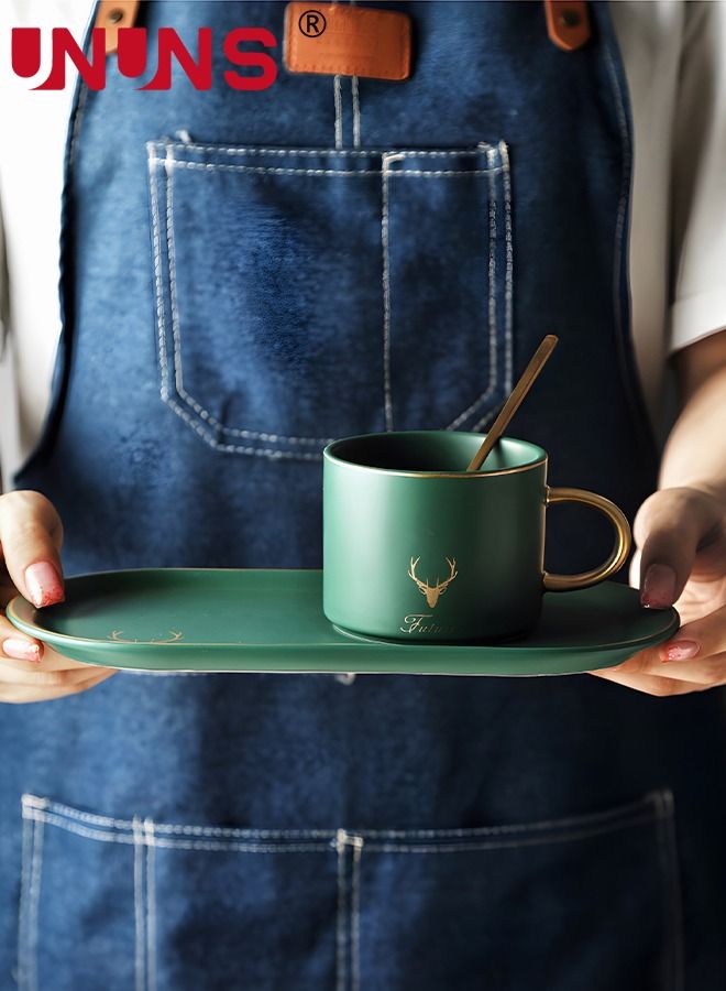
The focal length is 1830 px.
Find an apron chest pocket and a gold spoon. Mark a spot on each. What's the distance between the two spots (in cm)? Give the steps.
Apron chest pocket: pixel (329, 290), depth ≈ 86.4 cm
Gold spoon: pixel (514, 400), depth ≈ 72.8 cm
Difference in the image plane ≈ 9.6 cm
Depth difference = 86.4 - 72.8 = 13.6 cm
Total distance = √(difference in the image plane² + depth difference²) = √(9.6² + 13.6²) = 16.6 cm
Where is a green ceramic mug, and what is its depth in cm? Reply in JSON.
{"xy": [442, 536], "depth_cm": 70.2}
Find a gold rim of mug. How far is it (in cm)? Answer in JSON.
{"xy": [428, 475], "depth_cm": 69.5}
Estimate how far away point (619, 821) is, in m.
0.915
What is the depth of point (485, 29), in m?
0.861
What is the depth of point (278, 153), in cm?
85.4
